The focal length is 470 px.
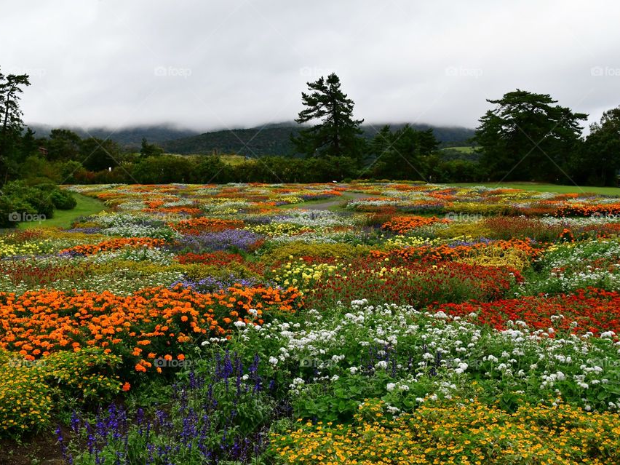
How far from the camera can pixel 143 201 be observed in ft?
99.6

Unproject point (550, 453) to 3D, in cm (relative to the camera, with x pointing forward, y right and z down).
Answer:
(383, 194, 178)

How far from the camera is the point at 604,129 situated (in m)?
53.6

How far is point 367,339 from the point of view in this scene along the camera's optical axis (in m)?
6.19

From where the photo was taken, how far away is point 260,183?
170 ft

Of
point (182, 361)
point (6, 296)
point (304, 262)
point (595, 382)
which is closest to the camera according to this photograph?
point (595, 382)

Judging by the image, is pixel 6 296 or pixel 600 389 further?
pixel 6 296

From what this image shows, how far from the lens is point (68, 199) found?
2886cm

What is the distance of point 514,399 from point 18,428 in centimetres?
519

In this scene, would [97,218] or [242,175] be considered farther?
[242,175]

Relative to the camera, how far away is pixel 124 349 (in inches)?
246

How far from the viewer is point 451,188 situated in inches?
1605

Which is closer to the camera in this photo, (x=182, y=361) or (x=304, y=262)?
(x=182, y=361)

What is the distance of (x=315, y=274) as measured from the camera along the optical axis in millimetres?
10393

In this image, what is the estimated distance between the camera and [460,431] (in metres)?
4.34

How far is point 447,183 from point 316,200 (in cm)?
2942

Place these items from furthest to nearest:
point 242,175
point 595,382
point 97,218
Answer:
1. point 242,175
2. point 97,218
3. point 595,382

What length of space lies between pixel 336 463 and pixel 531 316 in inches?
211

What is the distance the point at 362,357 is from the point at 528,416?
7.00 feet

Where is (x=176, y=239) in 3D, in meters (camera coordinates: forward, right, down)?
(16.77, -4.76, 0.23)

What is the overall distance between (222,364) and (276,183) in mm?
48106

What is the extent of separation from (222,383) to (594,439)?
12.0 feet

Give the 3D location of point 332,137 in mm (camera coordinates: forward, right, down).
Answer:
(69608, 3266, -13950)
